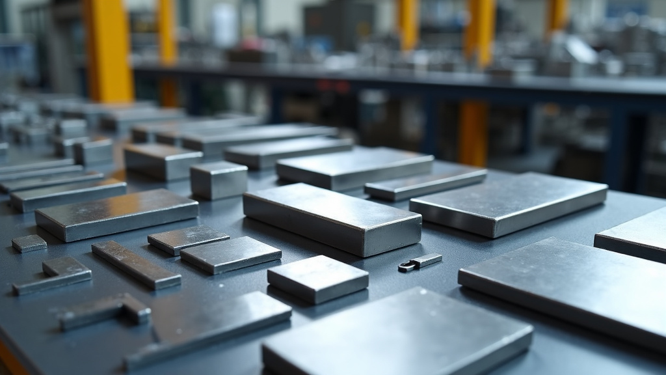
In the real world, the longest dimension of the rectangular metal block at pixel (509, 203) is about 16.7 cm.
